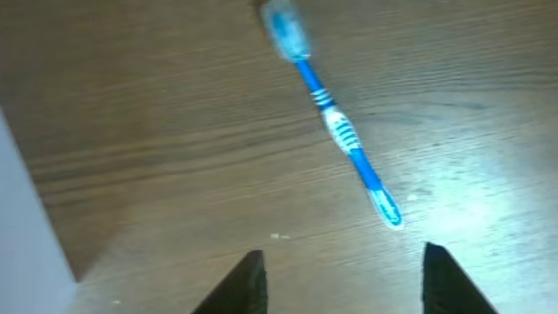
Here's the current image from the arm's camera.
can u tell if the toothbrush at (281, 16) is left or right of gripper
Left.
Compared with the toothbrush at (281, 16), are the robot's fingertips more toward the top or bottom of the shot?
Bottom.
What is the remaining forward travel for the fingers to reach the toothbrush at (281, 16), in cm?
About 18.2 centimetres.
